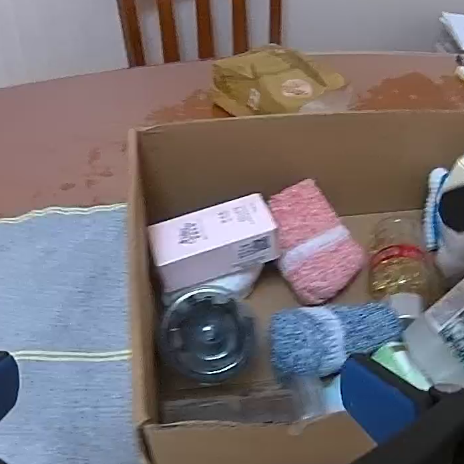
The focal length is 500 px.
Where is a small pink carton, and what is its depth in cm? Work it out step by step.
Position in the image: (213, 235)
Edges: (204, 209), (225, 276)
Size in the image = √((225 − 204)² + (276 − 209)²) = 70 px
Actual size ≈ 4.7 cm
Distance = focal length × actual size ÷ size in the image = 500 × 4.7 ÷ 70 = 33.6 cm
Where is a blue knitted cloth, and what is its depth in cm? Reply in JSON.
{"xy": [333, 338], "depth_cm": 27.6}
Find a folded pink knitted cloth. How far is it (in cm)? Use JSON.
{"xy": [316, 242], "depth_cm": 34.9}
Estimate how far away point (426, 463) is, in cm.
6.9
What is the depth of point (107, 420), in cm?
30.3
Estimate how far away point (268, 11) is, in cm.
107.4
